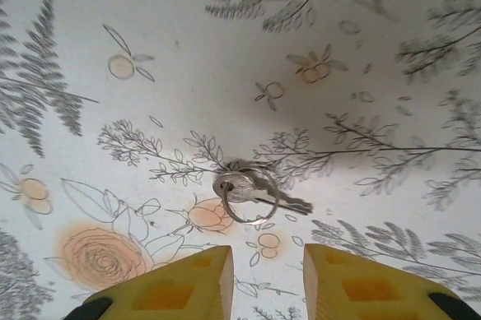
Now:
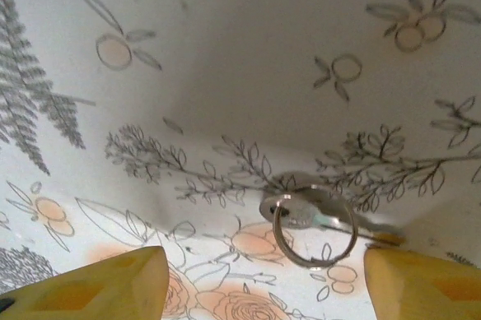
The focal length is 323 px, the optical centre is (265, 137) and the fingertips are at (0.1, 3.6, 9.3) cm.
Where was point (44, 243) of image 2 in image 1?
[18, 223]
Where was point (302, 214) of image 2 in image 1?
[243, 189]
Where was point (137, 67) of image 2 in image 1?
[137, 78]
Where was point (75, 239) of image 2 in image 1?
[50, 217]
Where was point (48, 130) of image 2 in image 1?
[53, 120]
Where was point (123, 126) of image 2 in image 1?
[117, 120]
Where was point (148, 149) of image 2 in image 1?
[134, 138]
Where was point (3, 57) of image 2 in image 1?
[30, 63]
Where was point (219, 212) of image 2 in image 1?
[181, 190]
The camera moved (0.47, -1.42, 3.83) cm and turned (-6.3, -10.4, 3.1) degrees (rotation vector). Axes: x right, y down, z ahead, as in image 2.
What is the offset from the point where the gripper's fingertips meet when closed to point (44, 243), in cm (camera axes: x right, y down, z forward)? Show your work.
Match in image 1: (18, 223)
Lens distortion: small
Without the rotation = (18, 223) rotated by (6.3, 10.4, -3.1) degrees = (108, 189)
Parallax in x = 108 - 44 = 64 px
Pixels from centre = 108 - 265 = -157 px
Depth = (focal length * move right - pixels from centre * move ahead) / parallax = (323 * 0.47 - (-157) * 3.83) / 64 = (151.81 - (-601.31)) / 64 = 753.12 / 64 = 11.8 cm
Right of the camera = (x - centre x) * depth / focal length = (44 - 265) * 11.8 / 323 = -8.1 cm
Down from the camera = (y - centre y) * depth / focal length = (243 - 137) * 11.8 / 323 = 3.9 cm
Offset = (right, down, depth) - fingertips = (-8.1, 3.9, 11.8) - (0.1, 3.6, 9.3) = (-8.2, 0.3, 2.5) cm
If I closed now, would that point be between the fingertips? no
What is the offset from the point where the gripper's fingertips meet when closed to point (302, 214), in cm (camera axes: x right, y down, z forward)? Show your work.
Match in image 1: (243, 189)
Lens distortion: small
Without the rotation = (243, 189) rotated by (6.3, 10.4, -3.1) degrees = (304, 153)
Parallax in y = 153 - 214 = -61 px
Pixels from centre = 153 - 137 = 16 px
Depth = (focal length * move down - pixels from centre * move ahead) / parallax = (323 * (-1.42) - 16 * 3.83) / (-61) = (-458.66 - 61.28) / (-61) = -519.94 / (-61) = 8.5 cm
Right of the camera = (x - centre x) * depth / focal length = (302 - 265) * 8.5 / 323 = 1.0 cm
Down from the camera = (y - centre y) * depth / focal length = (214 - 137) * 8.5 / 323 = 2.0 cm
Offset = (right, down, depth) - fingertips = (1.0, 2.0, 8.5) - (0.1, 3.6, 9.3) = (0.9, -1.6, -0.8) cm
If I closed now, would that point be between the fingertips? maybe
